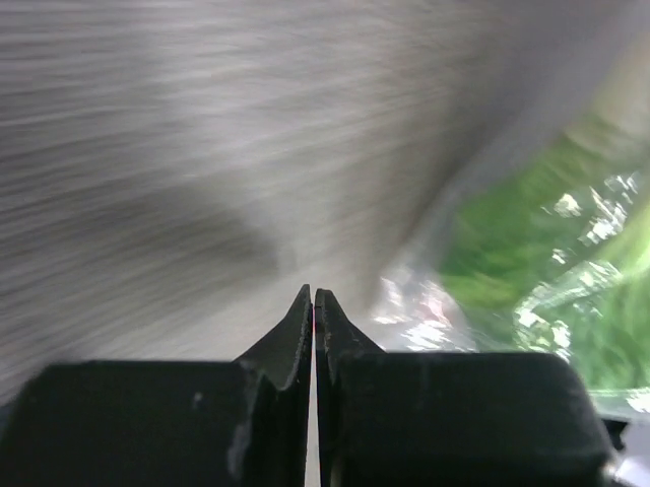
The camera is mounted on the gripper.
Say the depth of the spot at 229,327. Roughly is fine. -> It's roughly 16 cm from the lens.
8.3 cm — is the spot at 482,116 closer than that to the camera? Reply YES or NO. -> NO
Which one is less deep in the scene, the spot at 541,322 or the spot at 58,259? -> The nearer one is the spot at 58,259.
What's farther from the viewpoint: the spot at 400,408 or the spot at 318,43? -> It's the spot at 318,43.
Please compute the straight-line distance between the spot at 541,322 and the spot at 229,327. Roughly is fine. -> That's roughly 15 cm.
What's the depth of the spot at 254,47 in this frame? Roughly is fine. -> 10 cm, roughly.
